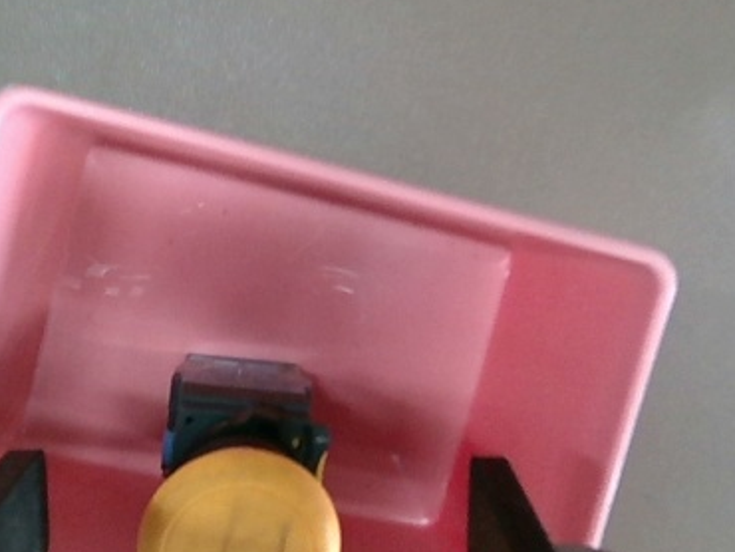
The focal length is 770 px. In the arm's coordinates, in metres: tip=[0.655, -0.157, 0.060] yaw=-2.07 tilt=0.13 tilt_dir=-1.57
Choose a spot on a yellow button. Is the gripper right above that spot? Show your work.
Yellow button: pixel (239, 545)
Where the gripper would land: (264, 479)
Offset right in the picture ~ -0.007 m
Offset up in the picture ~ -0.005 m
Picture right, in the arm's axes = (cos(yaw), sin(yaw)) = (cos(-2.07), sin(-2.07)) = (-0.479, -0.878)
Picture up, in the arm's axes = (-sin(yaw), cos(yaw)) = (0.878, -0.479)
Move = offset right * picture right + offset up * picture up = -0.007 * (-0.479, -0.878) + (-0.005) * (0.878, -0.479) = (-0.001, 0.009) m
Target = tip + move = (0.655, -0.157) + (-0.001, 0.009) = (0.654, -0.148) m
Distance to move = sqrt((-0.001)**2 + 0.009**2) = 0.009 m
Lined up (within 0.02 m)? 0.009 < 0.02, so yes
